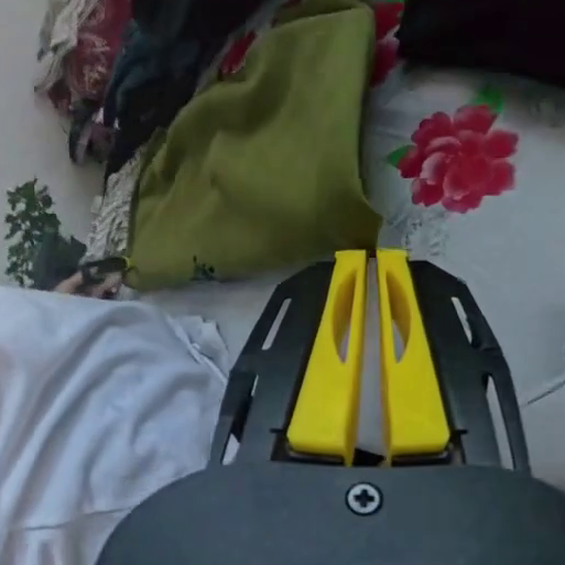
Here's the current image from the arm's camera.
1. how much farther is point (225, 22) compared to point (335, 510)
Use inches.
23.7in
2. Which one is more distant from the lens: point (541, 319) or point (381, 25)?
Point (381, 25)
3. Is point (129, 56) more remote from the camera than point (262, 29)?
Yes
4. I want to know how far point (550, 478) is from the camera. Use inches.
4.3in
